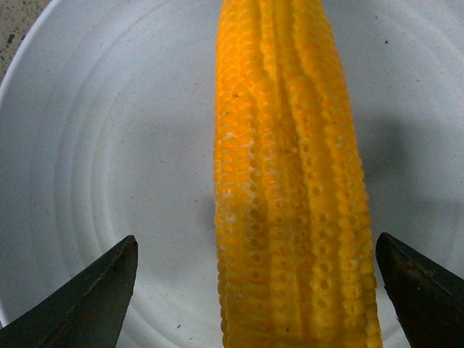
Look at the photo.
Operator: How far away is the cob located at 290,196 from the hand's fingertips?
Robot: It's 2.9 centimeters.
